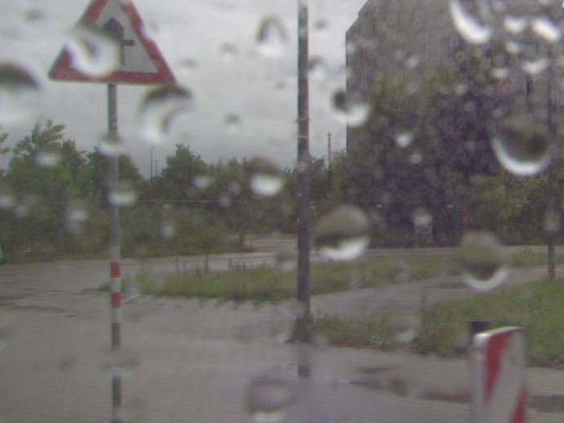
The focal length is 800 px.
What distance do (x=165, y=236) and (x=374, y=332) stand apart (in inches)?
939

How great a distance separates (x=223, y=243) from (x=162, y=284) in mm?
16235

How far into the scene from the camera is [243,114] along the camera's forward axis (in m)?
5.79

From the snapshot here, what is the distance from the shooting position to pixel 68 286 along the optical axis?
18.8 m

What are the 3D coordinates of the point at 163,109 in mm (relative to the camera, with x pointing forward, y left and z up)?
(6063, 839, 716)

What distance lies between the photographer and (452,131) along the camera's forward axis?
2260 cm

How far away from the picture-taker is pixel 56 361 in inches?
337

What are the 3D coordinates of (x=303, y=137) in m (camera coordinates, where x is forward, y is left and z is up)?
(9.17, -0.27, 0.81)

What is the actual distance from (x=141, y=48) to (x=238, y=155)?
3.12 feet

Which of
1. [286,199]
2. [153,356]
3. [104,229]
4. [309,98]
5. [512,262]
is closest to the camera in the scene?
[153,356]

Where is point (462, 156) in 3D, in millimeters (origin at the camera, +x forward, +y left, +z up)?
(22497, -5167, 1494)

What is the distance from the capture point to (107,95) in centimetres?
588

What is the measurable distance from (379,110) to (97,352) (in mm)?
33243

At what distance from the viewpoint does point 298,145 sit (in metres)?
9.14

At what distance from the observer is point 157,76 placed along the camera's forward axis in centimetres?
575

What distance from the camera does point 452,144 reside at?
2263 cm

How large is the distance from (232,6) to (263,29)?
0.26m

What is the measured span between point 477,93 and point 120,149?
18596mm

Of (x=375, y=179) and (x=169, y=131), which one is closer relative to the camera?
(x=169, y=131)

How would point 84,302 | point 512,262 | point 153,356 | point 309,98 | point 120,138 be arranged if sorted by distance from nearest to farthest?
point 120,138
point 153,356
point 309,98
point 84,302
point 512,262

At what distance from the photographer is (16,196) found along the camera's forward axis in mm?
30771

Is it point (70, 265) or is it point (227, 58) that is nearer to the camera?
point (227, 58)
